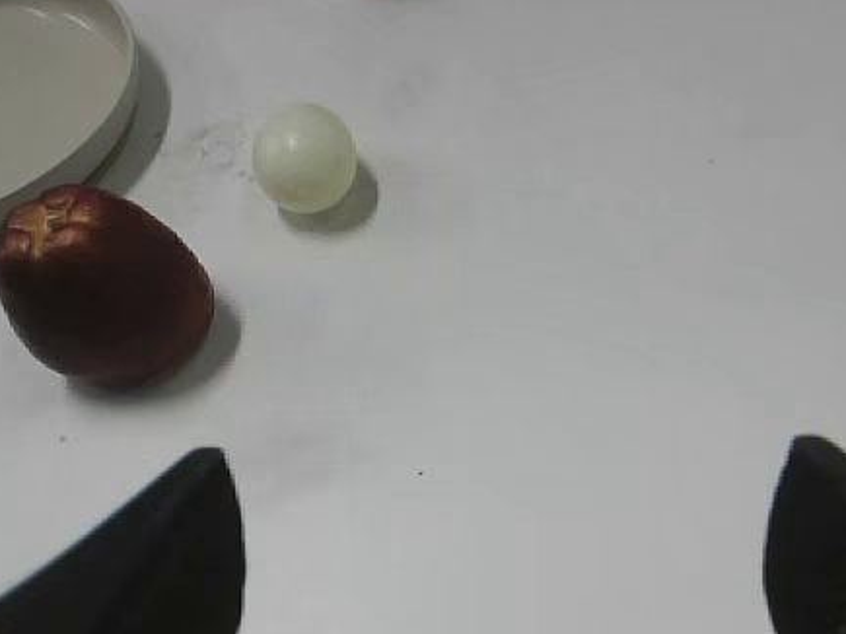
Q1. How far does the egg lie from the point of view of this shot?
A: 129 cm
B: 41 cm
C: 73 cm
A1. B

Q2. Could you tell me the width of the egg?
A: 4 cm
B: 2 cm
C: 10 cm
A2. A

